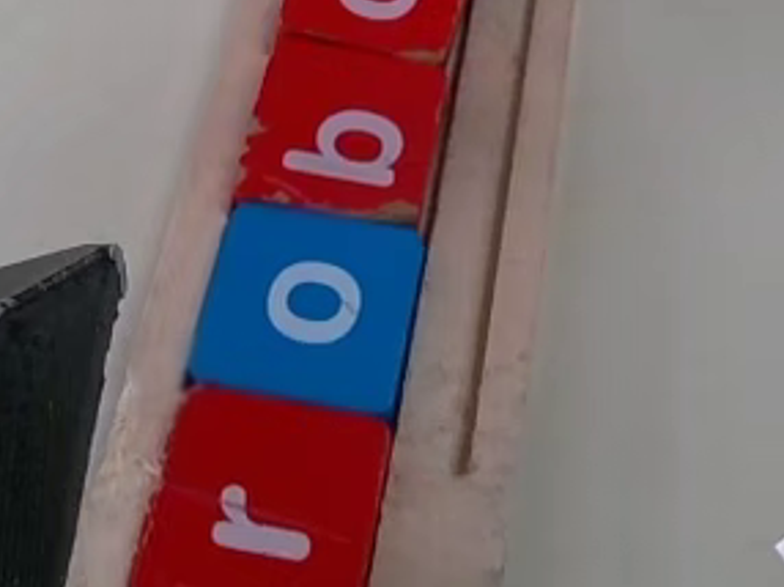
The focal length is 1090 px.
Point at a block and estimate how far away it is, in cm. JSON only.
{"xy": [305, 314], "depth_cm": 16.5}
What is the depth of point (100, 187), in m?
0.187
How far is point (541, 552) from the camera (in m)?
0.159
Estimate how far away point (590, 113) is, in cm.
19.5
